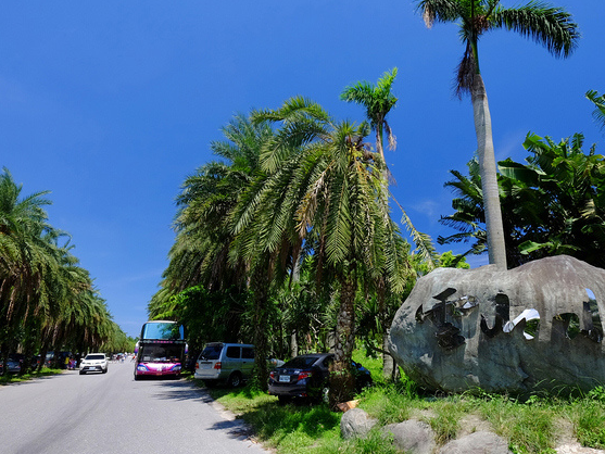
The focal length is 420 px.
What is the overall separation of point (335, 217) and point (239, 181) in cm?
922

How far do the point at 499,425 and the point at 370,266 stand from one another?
464 centimetres

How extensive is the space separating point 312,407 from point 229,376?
358 inches

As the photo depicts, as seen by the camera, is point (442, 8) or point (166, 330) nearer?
point (442, 8)

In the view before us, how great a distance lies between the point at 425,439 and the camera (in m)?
6.04

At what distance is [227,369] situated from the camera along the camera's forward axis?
18.7 metres

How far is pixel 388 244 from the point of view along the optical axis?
1046cm

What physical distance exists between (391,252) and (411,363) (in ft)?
9.36

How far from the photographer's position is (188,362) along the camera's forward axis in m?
34.0

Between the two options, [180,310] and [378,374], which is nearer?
[378,374]

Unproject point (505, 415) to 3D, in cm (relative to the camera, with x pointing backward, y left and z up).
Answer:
(-584, -298, -276)

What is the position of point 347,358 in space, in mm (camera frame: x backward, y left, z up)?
(-10095, -1095, -3221)

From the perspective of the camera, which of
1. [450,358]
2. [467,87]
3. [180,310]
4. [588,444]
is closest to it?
[588,444]

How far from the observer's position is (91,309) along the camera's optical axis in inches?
1827

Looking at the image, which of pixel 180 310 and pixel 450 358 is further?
pixel 180 310

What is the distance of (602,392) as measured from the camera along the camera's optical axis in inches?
239

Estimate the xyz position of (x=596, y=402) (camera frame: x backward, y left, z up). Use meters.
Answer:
(-5.89, -4.42, -2.63)

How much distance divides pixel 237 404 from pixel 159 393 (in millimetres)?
6334

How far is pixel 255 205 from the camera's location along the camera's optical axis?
1260cm

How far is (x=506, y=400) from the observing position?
6.98m

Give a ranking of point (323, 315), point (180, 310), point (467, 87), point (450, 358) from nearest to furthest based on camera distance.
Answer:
point (450, 358) → point (467, 87) → point (323, 315) → point (180, 310)

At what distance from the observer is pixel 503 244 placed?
33.9ft

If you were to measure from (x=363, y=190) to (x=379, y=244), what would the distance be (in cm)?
138
